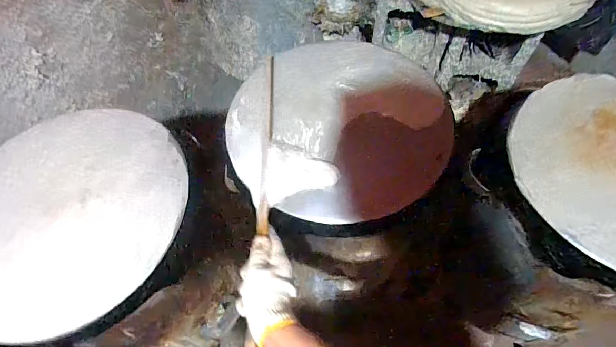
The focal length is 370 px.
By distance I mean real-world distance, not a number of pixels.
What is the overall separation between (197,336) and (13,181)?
43.4 cm

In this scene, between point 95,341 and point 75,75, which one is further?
point 75,75

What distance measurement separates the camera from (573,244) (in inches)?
19.85

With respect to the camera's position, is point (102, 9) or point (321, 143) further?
point (102, 9)

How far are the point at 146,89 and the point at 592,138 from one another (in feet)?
3.795

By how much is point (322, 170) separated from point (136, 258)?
0.964ft

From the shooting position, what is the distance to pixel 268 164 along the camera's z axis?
0.556m

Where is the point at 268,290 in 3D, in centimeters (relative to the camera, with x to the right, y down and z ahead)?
(-4.6, 13.8, 43.3)

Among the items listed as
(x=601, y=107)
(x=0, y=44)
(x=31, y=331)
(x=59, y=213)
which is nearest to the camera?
(x=31, y=331)

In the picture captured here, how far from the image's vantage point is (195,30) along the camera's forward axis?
1.212 meters

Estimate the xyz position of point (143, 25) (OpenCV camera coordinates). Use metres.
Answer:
(-0.479, -0.432, 1.076)

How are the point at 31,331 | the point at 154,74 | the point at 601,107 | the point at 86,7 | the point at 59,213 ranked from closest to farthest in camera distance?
1. the point at 31,331
2. the point at 59,213
3. the point at 601,107
4. the point at 86,7
5. the point at 154,74

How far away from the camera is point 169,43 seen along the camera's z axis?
117.3 cm

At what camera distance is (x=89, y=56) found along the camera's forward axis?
1.006m

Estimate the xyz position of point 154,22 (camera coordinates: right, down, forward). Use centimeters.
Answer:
(-45.8, -44.8, 109.8)

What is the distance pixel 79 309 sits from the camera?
0.487 metres

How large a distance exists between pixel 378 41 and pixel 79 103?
2.769ft

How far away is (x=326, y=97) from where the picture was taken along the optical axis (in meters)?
0.632

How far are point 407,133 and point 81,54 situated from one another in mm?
897

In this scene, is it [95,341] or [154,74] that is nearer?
[95,341]

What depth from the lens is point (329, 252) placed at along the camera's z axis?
671mm

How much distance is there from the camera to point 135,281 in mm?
498

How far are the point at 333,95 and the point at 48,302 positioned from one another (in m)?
0.516
